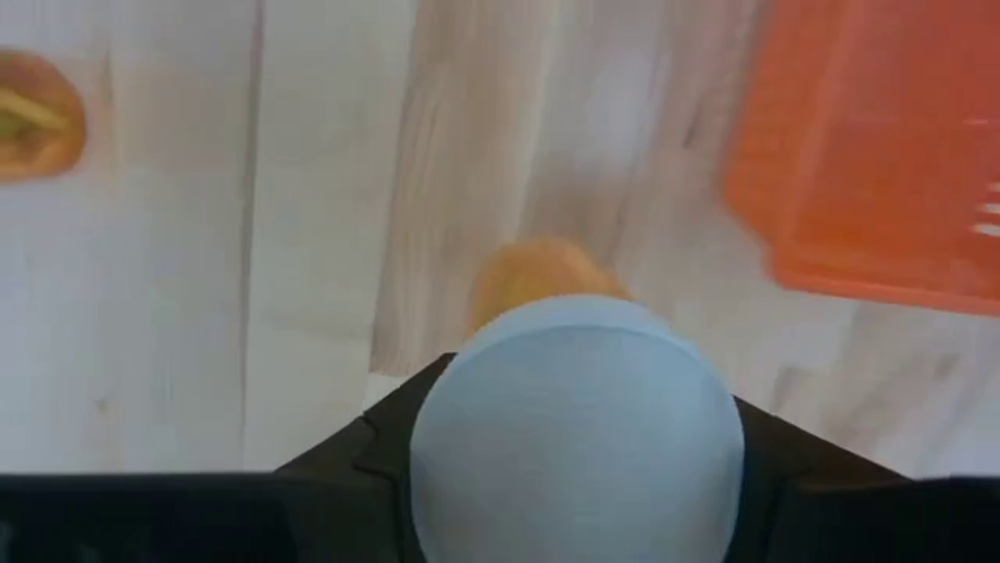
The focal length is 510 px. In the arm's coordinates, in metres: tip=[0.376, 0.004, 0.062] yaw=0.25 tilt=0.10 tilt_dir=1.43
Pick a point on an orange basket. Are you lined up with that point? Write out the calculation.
Orange basket: pixel (863, 174)
Spot straight below the gripper: (551, 370)
Offset right in the picture ≈ 0.114 m
Offset up in the picture ≈ 0.038 m
Picture right, in the arm's axes = (cos(yaw), sin(yaw)) = (cos(0.25), sin(0.25)) = (0.969, 0.247)
Picture up, in the arm's axes = (-sin(yaw), cos(yaw)) = (-0.247, 0.969)
Move = offset right * picture right + offset up * picture up = 0.114 * (0.969, 0.247) + 0.038 * (-0.247, 0.969) = (0.101, 0.065) m
Target = tip + move = (0.376, 0.004) + (0.101, 0.065) = (0.477, 0.069) m
Length of the move = sqrt(0.101^2 + 0.065^2) = 0.120 m
Lined up (within 0.02 m)? 0.120 >= 0.02, so no
